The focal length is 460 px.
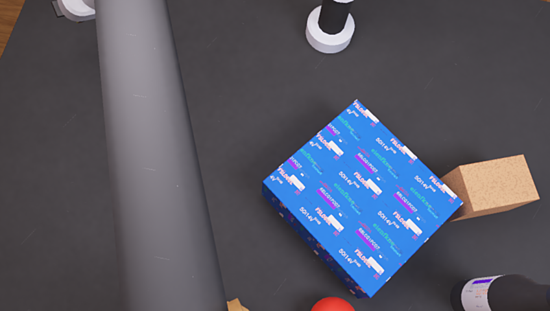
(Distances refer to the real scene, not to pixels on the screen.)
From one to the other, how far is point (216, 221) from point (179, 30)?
34.7cm

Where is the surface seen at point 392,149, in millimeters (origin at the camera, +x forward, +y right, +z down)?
(674, 171, -8)

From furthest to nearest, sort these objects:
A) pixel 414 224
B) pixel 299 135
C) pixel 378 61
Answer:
pixel 378 61 > pixel 299 135 > pixel 414 224

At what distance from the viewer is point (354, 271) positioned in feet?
2.028

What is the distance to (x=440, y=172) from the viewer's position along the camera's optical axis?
0.753m

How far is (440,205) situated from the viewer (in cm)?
65.2

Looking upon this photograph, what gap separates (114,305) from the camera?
66.8cm

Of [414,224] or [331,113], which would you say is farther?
[331,113]

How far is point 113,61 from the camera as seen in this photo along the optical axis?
1.234ft

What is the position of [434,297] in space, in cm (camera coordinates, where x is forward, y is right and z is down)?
(69.2, 24.0, 21.4)

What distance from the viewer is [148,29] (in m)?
0.393

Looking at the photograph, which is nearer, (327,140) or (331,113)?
(327,140)

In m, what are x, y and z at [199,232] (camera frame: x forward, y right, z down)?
(0.312, -0.051, 0.052)

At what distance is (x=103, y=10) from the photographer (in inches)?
16.05

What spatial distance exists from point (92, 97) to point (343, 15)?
17.03 inches

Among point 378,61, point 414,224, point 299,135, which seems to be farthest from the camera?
point 378,61

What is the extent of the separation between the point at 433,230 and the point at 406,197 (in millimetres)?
57

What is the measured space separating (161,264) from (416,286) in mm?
513

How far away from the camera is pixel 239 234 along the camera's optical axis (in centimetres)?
70.7

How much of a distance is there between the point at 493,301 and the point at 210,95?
516 mm

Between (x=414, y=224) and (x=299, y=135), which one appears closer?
(x=414, y=224)

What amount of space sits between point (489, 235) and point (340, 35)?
403mm

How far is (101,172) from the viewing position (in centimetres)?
72.8
